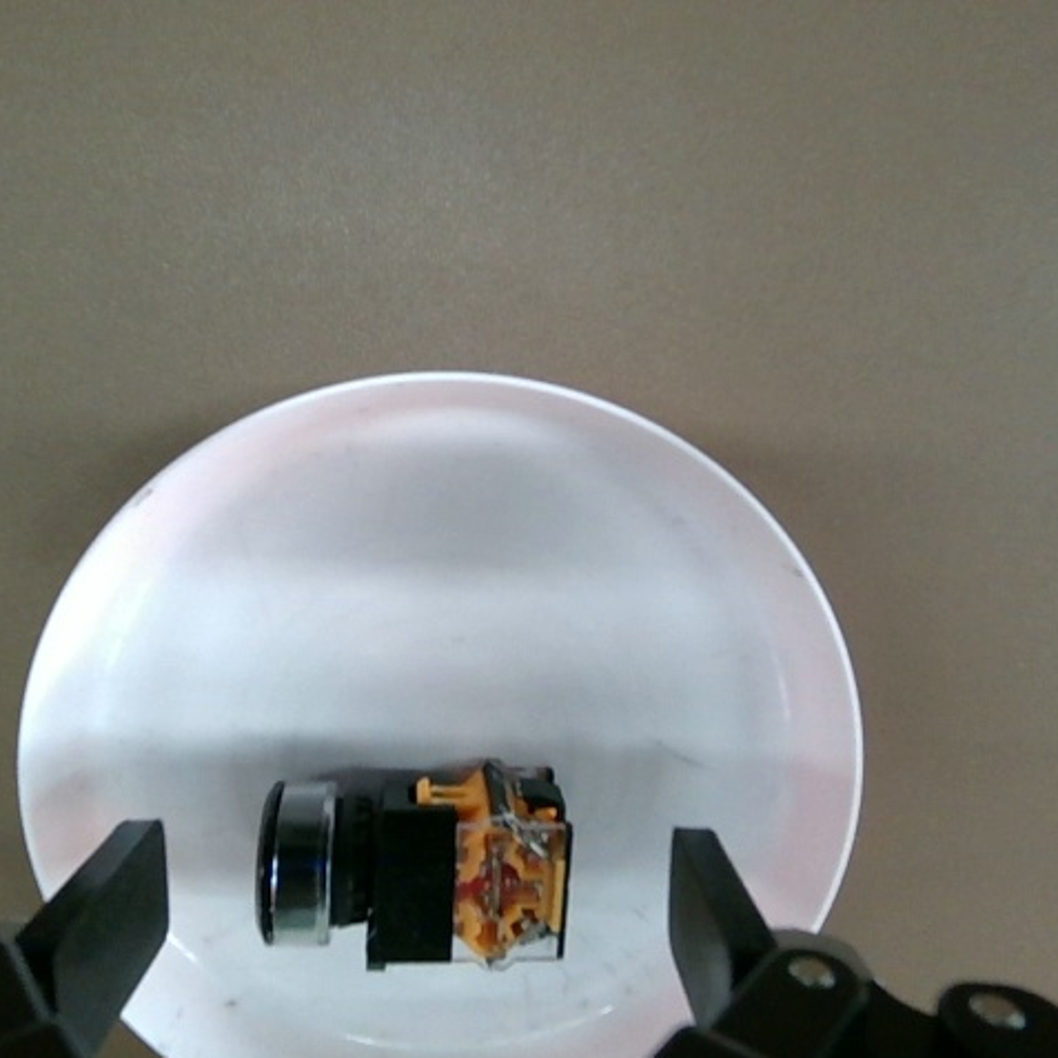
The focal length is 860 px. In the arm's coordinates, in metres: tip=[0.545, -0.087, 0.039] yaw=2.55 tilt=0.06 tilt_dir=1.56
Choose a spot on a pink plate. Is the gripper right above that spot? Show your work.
Pink plate: at (433, 566)
Spot straight below the gripper: (428, 780)
Gap right in the image ≈ 0.003 m
Gap up in the image ≈ 0.046 m
Image right, in the arm's axes = (cos(yaw), sin(yaw)) = (cos(2.55), sin(2.55)) = (-0.830, 0.558)
Image up, in the arm's axes = (-sin(yaw), cos(yaw)) = (-0.558, -0.830)
Move = gap right × image right + gap up × image up = 0.003 × (-0.830, 0.558) + 0.046 × (-0.558, -0.830) = (-0.028, -0.037) m
New position = tip + move = (0.545, -0.087) + (-0.028, -0.037) = (0.517, -0.124) m
Distance to move = √((-0.028)² + (-0.037)²) = 0.046 m
Lined up (within 0.02 m)? 0.046 ≥ 0.02, so no
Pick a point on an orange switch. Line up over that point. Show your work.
Orange switch: at (424, 863)
Spot straight below the gripper: (428, 780)
Gap right in the image ≈ -0.001 m
Gap up in the image ≈ -0.014 m
Image right, in the arm's axes = (cos(yaw), sin(yaw)) = (cos(2.55), sin(2.55)) = (-0.830, 0.558)
Image up, in the arm's axes = (-sin(yaw), cos(yaw)) = (-0.558, -0.830)
Move = gap right × image right + gap up × image up = -0.001 × (-0.830, 0.558) + (-0.014) × (-0.558, -0.830) = (0.009, 0.011) m
New position = tip + move = (0.545, -0.087) + (0.009, 0.011) = (0.554, -0.076) m
Distance to move = √(0.009² + 0.011²) = 0.014 m
Lined up already (within 0.02 m)? 0.014 < 0.02, so yes
